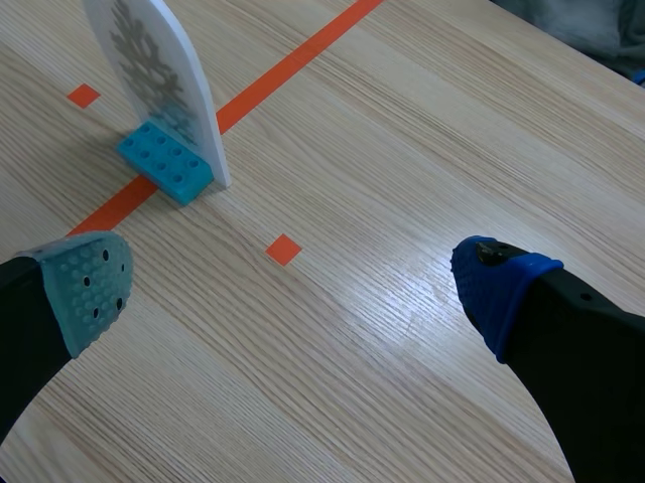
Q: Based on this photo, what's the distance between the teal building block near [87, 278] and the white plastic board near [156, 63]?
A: about 170 millimeters
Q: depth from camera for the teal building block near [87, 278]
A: about 90 millimeters
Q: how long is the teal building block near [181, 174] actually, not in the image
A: about 67 millimeters
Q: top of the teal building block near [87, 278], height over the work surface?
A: about 196 millimeters
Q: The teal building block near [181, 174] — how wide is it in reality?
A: about 34 millimeters
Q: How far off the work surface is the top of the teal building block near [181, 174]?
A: about 25 millimeters
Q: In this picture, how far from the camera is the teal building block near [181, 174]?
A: about 285 millimeters
